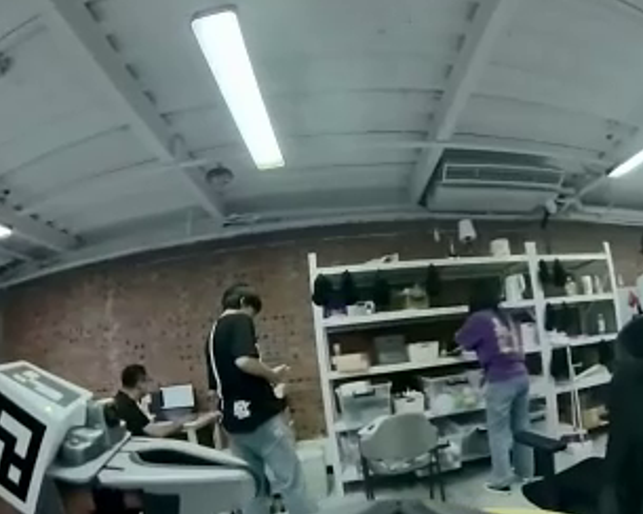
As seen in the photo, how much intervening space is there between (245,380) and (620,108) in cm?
357.0

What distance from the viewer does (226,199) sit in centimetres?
362.4

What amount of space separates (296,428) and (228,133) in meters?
2.73

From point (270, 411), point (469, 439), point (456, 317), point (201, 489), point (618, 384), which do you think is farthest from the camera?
point (456, 317)

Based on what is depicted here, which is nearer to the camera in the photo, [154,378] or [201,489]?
[201,489]

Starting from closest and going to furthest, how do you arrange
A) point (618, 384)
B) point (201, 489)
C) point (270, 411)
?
1. point (201, 489)
2. point (618, 384)
3. point (270, 411)

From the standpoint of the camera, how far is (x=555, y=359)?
7.567 ft

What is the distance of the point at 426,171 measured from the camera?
293.0cm

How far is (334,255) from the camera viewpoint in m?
3.45

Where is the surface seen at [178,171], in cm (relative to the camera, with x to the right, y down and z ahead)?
(-118.2, -72.5, 269.4)

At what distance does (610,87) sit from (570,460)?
3209 millimetres

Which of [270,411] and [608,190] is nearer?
[270,411]

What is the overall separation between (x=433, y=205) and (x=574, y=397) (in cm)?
243.8

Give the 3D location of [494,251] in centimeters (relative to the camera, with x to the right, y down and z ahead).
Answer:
(162.0, -11.1, 277.2)

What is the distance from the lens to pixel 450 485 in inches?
75.12

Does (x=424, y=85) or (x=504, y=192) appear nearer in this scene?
(x=424, y=85)

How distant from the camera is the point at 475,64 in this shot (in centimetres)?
172.4

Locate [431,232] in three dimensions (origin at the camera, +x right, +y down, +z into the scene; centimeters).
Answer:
(119.7, -30.3, 345.0)

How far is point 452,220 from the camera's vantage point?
347.8 cm

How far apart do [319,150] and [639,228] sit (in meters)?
4.58

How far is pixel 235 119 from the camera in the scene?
1954 millimetres

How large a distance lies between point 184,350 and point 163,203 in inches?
62.30

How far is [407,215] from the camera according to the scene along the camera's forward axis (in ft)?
11.27
